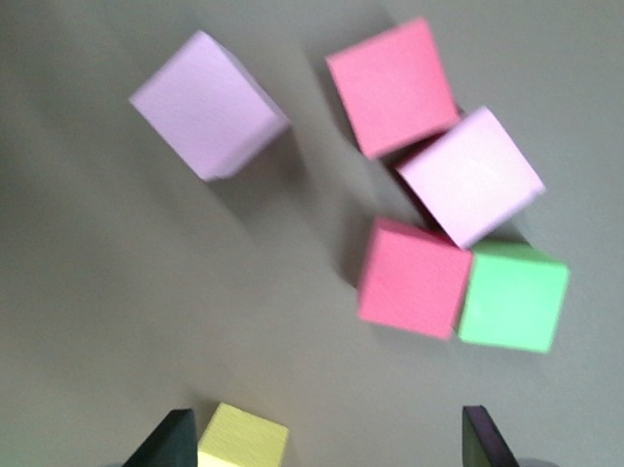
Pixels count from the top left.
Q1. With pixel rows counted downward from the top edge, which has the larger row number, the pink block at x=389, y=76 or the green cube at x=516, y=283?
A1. the green cube

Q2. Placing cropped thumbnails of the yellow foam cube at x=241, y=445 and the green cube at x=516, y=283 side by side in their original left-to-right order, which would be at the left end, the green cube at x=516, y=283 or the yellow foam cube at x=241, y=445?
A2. the yellow foam cube

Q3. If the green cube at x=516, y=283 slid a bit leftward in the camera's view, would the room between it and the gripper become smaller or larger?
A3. smaller

